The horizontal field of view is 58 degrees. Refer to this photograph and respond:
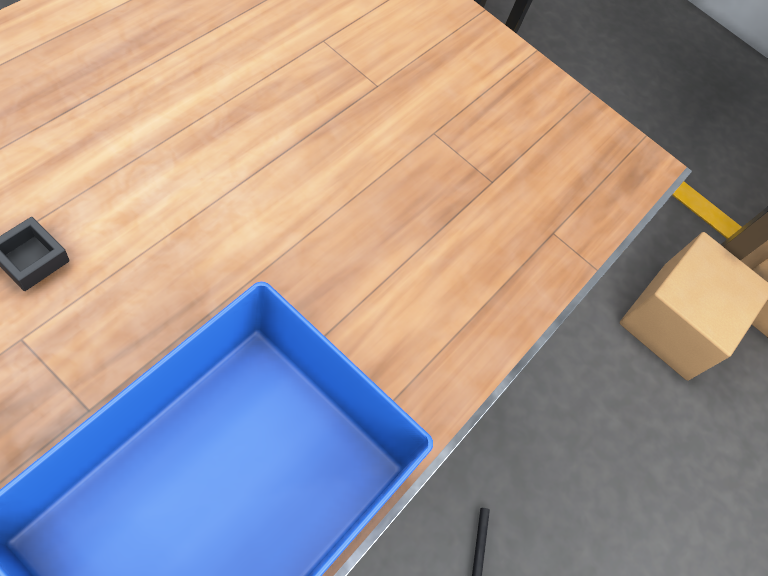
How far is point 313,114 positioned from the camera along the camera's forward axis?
41.09 inches

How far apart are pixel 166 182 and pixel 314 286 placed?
0.249 metres

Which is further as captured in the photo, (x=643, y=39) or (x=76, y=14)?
(x=643, y=39)

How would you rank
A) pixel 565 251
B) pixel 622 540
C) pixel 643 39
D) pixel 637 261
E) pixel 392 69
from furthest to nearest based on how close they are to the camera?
pixel 643 39 > pixel 637 261 > pixel 622 540 > pixel 392 69 > pixel 565 251

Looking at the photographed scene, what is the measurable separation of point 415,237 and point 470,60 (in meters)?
0.376

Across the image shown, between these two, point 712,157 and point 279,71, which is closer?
point 279,71

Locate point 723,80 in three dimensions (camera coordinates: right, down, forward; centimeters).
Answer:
(128.3, -78.4, 261.3)

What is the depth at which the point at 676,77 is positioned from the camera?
2565mm

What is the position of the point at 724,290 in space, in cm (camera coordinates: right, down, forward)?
(93.2, 0.7, 189.2)

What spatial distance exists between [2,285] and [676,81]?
2.434 m

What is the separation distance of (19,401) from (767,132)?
2616 mm

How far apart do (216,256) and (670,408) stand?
1485 millimetres

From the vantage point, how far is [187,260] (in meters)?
0.892

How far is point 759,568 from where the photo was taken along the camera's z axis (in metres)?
1.761

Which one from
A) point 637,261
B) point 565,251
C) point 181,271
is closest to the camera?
point 181,271

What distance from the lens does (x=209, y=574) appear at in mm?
727

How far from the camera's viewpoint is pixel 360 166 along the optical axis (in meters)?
1.017

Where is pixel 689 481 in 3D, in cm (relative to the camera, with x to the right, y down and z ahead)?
(80.9, 51.3, 183.2)

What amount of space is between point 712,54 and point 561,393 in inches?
64.29

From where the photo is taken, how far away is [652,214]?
3.578 ft

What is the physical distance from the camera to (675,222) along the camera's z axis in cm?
223.8

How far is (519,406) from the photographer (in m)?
1.830

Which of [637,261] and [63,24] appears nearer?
[63,24]
